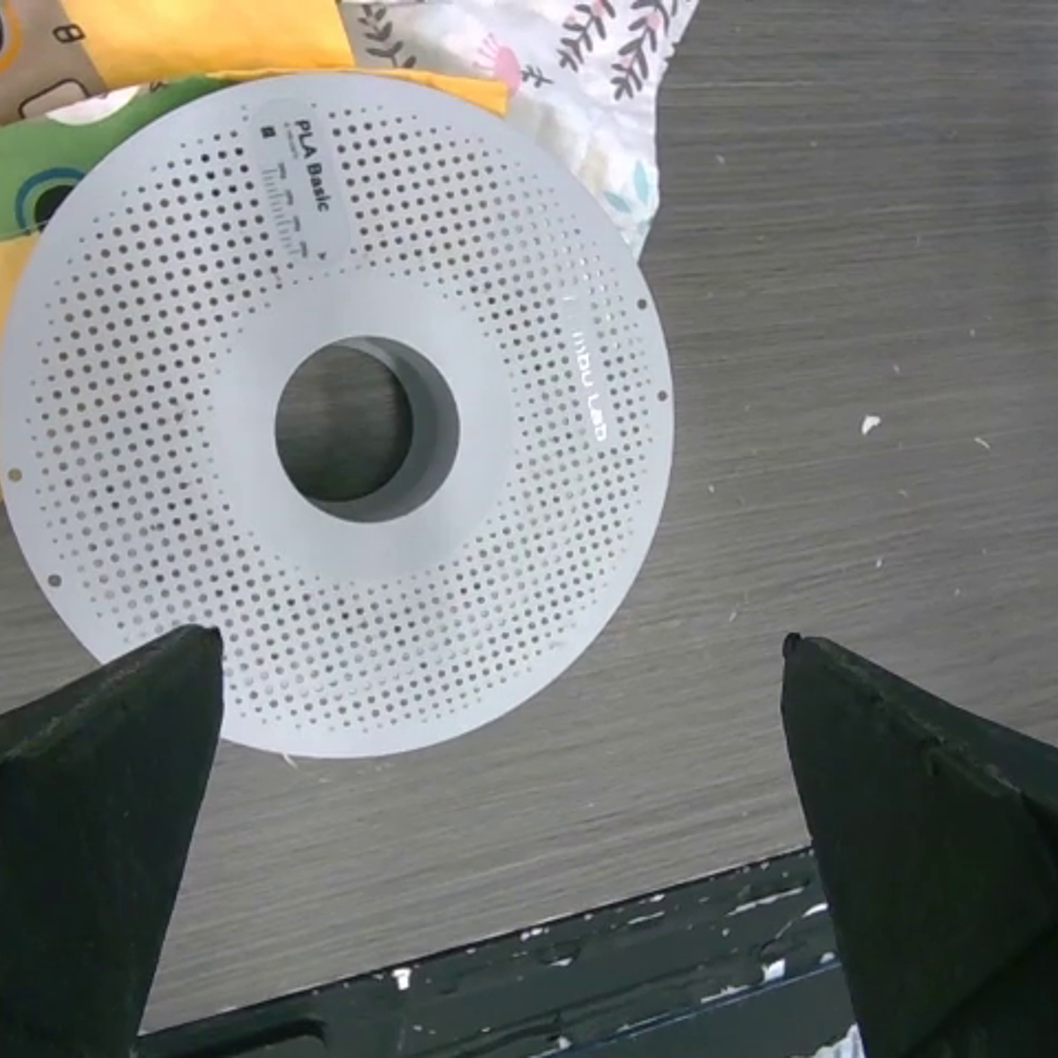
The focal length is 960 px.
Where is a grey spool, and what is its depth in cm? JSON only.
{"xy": [325, 210], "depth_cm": 26.7}
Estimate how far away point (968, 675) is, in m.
0.459
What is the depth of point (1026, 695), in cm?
47.3
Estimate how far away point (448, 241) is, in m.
0.280
